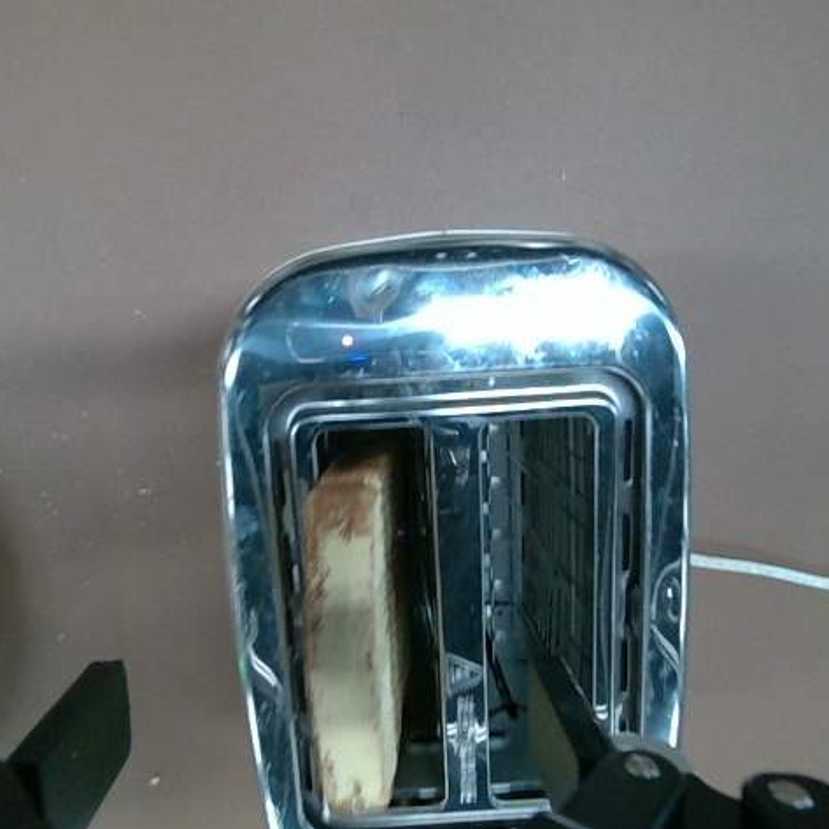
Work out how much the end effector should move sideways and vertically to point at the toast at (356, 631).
6 millimetres right, 1 millimetre up
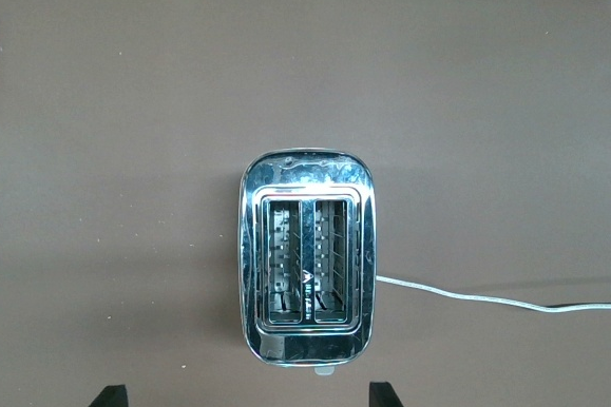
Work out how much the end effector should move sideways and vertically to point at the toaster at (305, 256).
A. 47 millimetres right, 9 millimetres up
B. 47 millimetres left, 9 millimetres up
A
